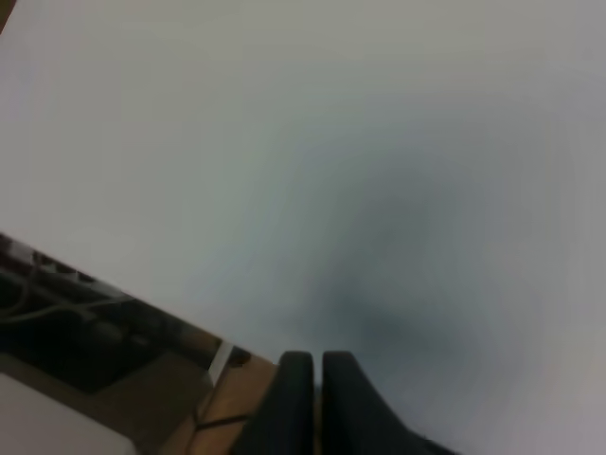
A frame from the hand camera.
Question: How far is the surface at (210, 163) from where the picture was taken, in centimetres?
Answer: 29.5

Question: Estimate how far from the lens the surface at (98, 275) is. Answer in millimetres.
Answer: 300

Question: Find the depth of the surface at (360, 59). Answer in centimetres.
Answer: 28.9

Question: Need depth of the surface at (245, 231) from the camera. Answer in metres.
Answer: 0.295

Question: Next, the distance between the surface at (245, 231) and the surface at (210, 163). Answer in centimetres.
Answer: 3.9

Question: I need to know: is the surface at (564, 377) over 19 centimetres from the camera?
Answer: yep

